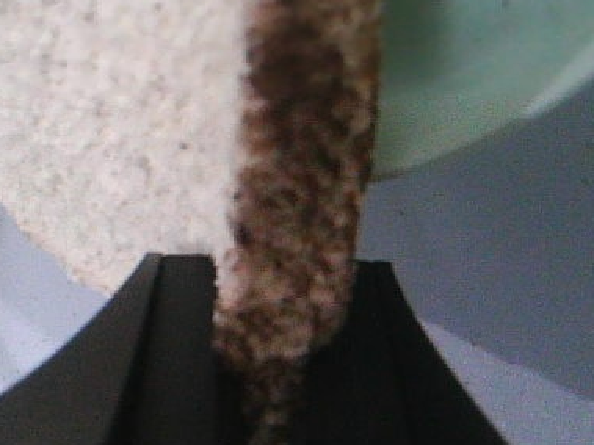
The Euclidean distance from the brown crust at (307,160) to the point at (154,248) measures sixty-four millimetres.
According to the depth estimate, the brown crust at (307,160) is eighty millimetres from the camera.
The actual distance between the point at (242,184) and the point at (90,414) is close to twenty-seven millimetres.
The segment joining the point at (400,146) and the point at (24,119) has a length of seventy-six millimetres.
